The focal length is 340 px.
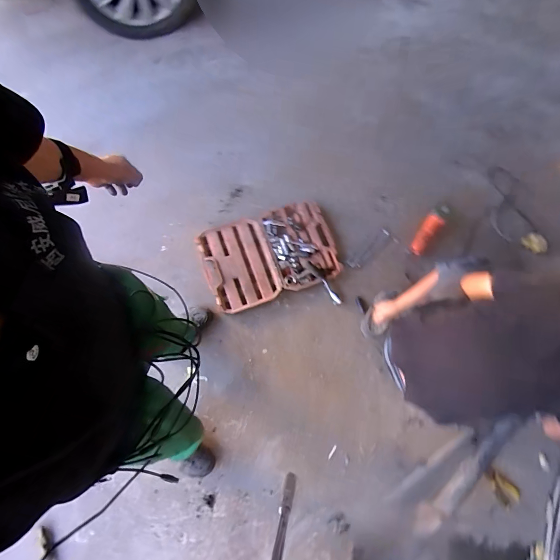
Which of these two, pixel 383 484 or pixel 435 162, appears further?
pixel 435 162

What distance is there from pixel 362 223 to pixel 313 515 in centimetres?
120.8

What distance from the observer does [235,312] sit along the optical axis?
4.671 feet

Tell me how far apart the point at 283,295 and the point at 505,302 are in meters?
0.806

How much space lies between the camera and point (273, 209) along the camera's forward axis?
151.0 cm

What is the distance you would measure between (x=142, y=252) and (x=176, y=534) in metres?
1.097

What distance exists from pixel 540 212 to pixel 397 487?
58.83 inches

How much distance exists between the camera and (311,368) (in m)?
1.424

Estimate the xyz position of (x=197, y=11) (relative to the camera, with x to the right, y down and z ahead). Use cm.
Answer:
(-40.3, -131.1, 164.7)

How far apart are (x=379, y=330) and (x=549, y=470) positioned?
33.04 inches

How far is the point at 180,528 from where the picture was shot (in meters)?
1.244

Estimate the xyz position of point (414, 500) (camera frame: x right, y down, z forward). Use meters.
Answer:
(0.513, 0.836, 1.280)

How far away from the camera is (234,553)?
4.057ft

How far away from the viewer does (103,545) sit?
3.944ft

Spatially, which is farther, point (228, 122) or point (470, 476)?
point (228, 122)

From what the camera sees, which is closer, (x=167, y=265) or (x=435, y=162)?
(x=167, y=265)

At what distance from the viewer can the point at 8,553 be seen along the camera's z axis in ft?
3.745

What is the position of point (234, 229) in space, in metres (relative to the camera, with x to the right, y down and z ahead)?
(-0.201, -0.223, 1.494)

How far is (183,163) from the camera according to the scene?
162.8 cm

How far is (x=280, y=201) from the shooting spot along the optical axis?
5.065 ft

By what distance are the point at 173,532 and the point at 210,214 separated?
126.2 cm
